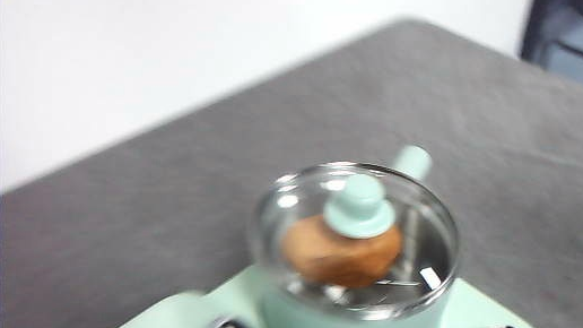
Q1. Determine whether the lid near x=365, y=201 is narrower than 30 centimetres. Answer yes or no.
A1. Yes.

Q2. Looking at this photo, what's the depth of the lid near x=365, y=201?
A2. 35.5 centimetres.

